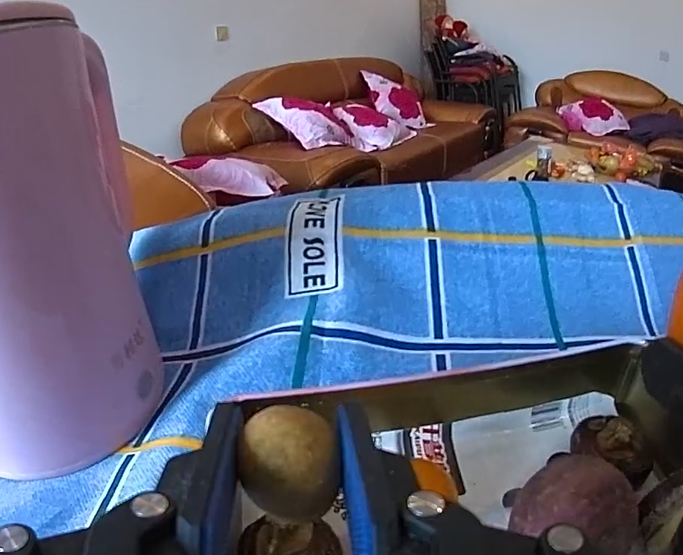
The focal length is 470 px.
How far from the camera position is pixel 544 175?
1623 millimetres

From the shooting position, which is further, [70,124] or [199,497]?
[70,124]

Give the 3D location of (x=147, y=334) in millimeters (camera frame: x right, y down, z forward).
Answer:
(-104, 30, 233)

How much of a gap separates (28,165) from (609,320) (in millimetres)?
334

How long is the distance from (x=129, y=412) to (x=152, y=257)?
0.14m

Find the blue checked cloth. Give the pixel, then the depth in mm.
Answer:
[492,266], 296 mm

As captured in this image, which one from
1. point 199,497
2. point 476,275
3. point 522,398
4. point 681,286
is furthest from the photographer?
point 476,275

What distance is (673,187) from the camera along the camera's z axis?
7.955ft

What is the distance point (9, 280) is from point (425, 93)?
414.8 centimetres

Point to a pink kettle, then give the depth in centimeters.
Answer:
(5, 234), 14.6 centimeters

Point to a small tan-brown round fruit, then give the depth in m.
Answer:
(288, 455), 0.098 m

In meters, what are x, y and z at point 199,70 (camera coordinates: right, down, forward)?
(-0.746, -1.137, 2.273)

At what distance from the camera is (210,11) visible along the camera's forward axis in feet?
7.30

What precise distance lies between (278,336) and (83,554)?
0.616ft

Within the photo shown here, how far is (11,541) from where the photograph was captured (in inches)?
2.15

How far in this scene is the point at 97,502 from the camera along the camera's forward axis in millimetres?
170

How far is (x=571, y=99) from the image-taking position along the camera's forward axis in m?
3.14

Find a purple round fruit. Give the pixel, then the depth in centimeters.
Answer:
(578, 504), 11.7 centimeters

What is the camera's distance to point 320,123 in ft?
6.92

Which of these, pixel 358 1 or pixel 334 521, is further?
pixel 358 1

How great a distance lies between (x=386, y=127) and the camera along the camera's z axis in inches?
94.71

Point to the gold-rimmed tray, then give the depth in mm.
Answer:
(453, 387), 183 mm
